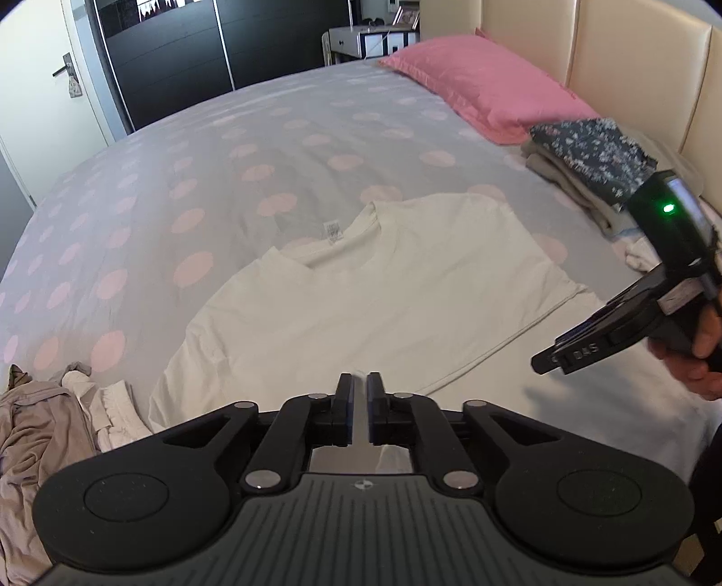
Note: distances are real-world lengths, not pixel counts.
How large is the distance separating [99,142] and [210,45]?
1.012 meters

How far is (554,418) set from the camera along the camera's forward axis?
30.6 cm

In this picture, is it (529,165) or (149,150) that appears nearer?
(529,165)

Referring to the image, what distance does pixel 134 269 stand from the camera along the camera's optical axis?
499 millimetres

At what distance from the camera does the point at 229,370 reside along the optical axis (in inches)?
14.41

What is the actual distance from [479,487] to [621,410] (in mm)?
381

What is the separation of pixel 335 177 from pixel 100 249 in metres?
0.529

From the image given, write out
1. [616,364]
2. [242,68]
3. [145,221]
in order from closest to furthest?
[616,364]
[145,221]
[242,68]

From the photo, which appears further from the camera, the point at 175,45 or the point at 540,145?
the point at 175,45

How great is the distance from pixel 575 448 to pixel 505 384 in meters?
0.299

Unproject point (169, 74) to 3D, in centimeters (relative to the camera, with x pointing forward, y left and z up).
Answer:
(160.4, 131.5, 154.0)

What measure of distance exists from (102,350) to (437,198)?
59.3cm

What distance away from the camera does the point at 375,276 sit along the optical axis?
1.472 feet

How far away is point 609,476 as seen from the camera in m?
0.052

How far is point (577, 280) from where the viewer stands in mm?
427

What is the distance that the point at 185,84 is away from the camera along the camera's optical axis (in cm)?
171.6

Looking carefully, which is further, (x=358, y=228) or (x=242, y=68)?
(x=242, y=68)

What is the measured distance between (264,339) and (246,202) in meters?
0.325

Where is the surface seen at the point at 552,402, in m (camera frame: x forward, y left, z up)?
(0.318, -0.207, -0.111)

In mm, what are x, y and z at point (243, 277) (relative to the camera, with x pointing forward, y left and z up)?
(437, 163, 33)

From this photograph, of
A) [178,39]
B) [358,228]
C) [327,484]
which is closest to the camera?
[327,484]

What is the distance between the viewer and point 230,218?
561 mm

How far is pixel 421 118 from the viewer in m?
0.806
